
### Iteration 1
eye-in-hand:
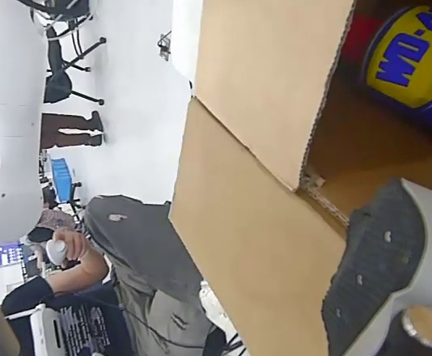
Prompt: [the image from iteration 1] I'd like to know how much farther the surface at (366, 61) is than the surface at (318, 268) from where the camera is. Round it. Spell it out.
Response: Six centimetres.

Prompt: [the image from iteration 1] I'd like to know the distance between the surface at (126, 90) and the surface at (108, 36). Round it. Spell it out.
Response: Fifty-six centimetres.


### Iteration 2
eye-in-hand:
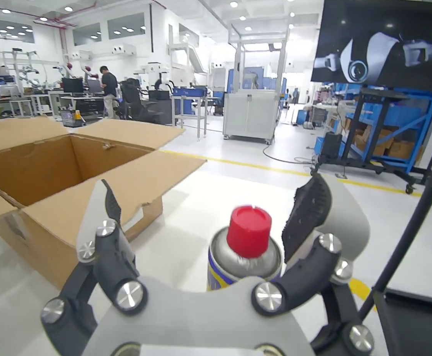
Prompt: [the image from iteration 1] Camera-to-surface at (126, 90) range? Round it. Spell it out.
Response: Two hundred sixty-one centimetres.


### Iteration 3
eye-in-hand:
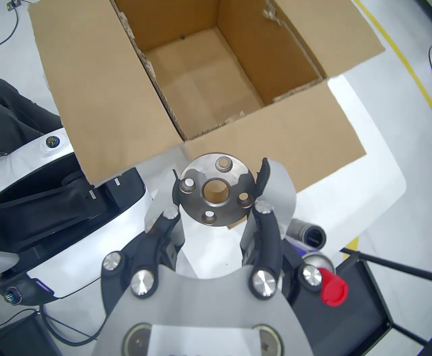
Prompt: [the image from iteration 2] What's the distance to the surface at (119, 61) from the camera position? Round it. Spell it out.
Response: Five hundred fifty-three centimetres.


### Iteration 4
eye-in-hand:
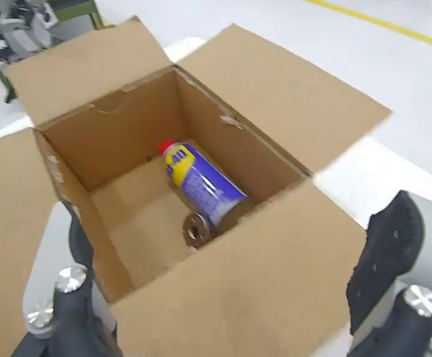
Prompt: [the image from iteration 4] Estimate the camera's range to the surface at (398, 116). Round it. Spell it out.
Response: One hundred forty-nine centimetres.

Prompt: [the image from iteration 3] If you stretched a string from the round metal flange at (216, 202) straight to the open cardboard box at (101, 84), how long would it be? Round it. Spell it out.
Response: Twenty-one centimetres.

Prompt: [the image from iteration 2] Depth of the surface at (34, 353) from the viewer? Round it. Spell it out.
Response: Nineteen centimetres.

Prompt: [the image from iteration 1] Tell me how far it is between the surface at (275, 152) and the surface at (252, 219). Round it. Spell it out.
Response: Five centimetres.

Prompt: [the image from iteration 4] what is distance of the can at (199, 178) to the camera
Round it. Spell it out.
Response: Forty-four centimetres.

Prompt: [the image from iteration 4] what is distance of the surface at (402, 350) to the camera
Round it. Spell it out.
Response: Six centimetres.

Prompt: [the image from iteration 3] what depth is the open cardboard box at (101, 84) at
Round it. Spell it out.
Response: Twenty centimetres.

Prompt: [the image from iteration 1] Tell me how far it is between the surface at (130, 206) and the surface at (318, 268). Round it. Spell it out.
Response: Eighty-three centimetres.

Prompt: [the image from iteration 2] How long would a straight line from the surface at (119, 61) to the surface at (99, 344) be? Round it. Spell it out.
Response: Seven hundred thirty-six centimetres.

